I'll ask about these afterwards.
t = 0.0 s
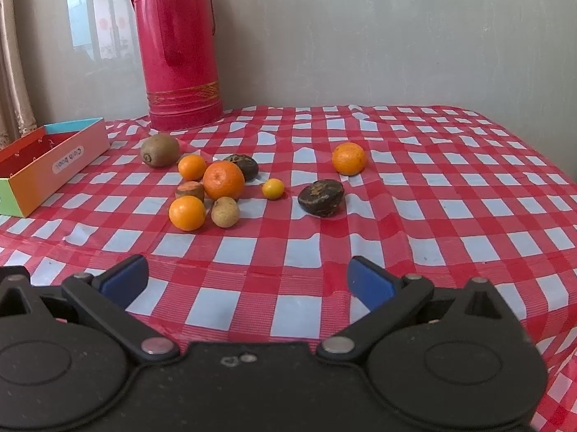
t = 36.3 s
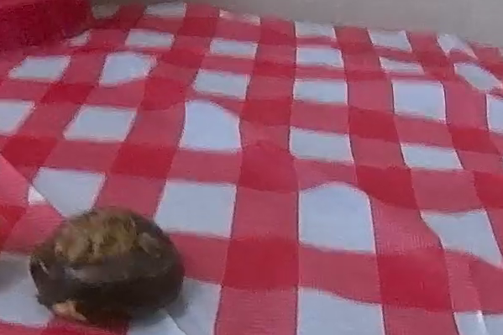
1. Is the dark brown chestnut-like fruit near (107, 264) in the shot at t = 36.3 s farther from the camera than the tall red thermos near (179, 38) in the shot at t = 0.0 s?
No.
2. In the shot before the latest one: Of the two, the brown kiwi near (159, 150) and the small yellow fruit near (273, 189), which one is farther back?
brown kiwi
